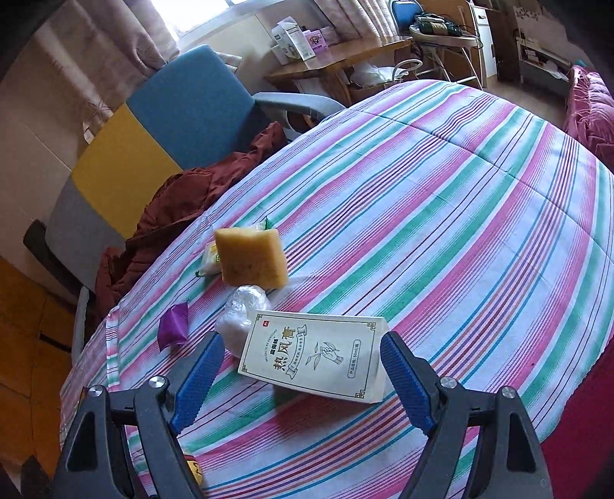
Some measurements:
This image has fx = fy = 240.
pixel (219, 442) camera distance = 178 mm.
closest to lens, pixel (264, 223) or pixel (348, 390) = Pixel (348, 390).
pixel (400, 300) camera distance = 181 mm.
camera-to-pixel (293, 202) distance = 297 mm.
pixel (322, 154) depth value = 324 mm.
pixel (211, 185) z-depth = 467 mm.
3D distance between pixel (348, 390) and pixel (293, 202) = 238 mm.
